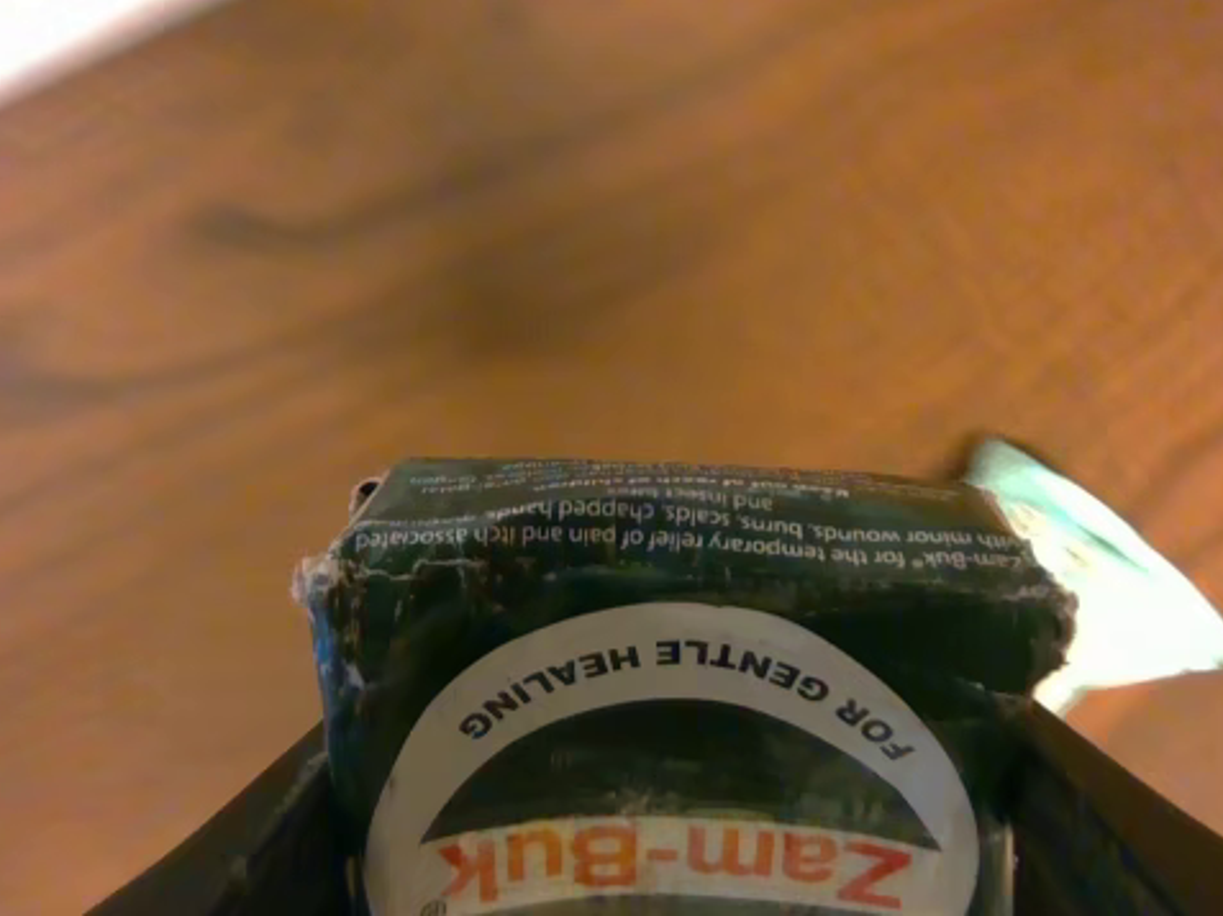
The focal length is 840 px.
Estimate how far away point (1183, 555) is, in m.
0.271
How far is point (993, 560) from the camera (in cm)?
7.1
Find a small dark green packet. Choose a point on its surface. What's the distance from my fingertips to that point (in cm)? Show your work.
Where the fingertips would meet: at (647, 756), depth ≈ 9.5 cm
Small dark green packet: at (675, 663), depth ≈ 6.7 cm
Forward = object depth - fingertip depth = 6.7 - 9.5 = -2.8 cm
Right of the fingertips ≈ 0.2 cm
Down from the fingertips ≈ -1.8 cm
Distance = √(forward² + right² + down²) = √((-2.8)² + 0.2² + (-1.8)²) = 3.3 cm
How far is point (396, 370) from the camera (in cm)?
25.4
